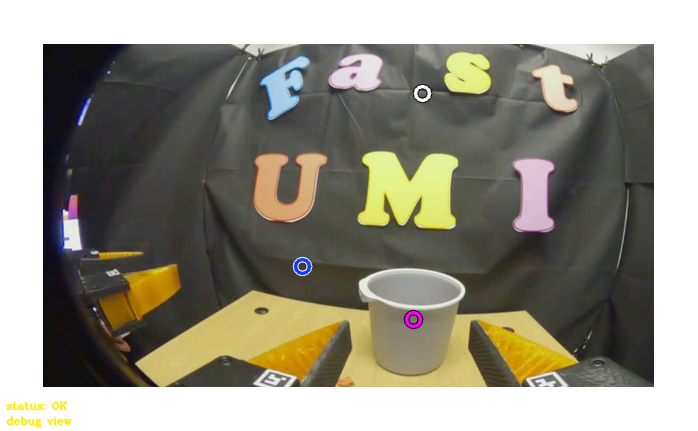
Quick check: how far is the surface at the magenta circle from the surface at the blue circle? 595 mm
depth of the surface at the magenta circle 395 mm
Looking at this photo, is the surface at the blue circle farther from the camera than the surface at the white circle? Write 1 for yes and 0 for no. 1
